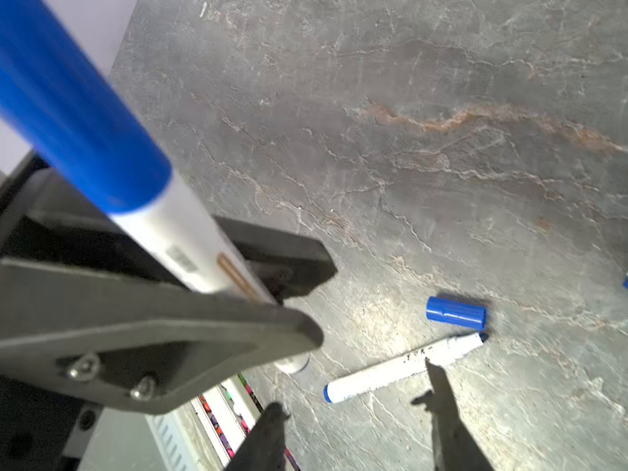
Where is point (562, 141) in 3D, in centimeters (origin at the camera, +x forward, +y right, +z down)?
(18.4, 14.1, -5.0)

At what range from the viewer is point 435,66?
0.235 metres

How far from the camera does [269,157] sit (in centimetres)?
33.2

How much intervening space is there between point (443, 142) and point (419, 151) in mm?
17

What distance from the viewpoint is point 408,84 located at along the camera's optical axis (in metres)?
0.247

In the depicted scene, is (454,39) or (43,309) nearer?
(43,309)

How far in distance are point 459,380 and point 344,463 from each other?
4.28 inches

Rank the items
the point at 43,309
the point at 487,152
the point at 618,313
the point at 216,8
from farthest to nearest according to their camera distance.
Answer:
1. the point at 216,8
2. the point at 487,152
3. the point at 618,313
4. the point at 43,309

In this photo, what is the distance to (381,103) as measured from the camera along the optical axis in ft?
0.854

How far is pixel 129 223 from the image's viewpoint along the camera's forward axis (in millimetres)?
69

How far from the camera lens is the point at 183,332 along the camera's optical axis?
88mm

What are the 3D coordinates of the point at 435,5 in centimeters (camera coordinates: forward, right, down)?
(23.7, 8.7, -15.3)

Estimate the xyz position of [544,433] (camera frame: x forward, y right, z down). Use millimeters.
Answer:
(184, 126, 101)

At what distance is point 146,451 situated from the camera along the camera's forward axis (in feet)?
1.370

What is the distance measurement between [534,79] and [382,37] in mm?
117

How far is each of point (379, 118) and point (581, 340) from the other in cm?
18.4

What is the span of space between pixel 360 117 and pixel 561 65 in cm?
13.6

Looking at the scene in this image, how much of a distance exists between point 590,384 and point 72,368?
0.220 metres

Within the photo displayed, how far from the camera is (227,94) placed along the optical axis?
376mm

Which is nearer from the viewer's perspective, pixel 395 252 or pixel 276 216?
pixel 395 252

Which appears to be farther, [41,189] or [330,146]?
[330,146]

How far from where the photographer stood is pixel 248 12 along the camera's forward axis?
0.365 m

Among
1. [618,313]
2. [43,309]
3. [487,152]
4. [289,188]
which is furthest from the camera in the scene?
[289,188]
